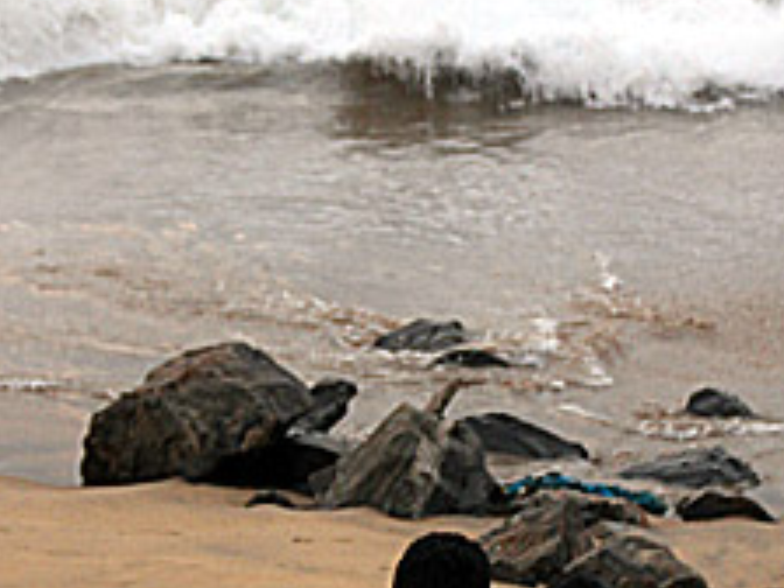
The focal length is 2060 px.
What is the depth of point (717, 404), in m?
10.47
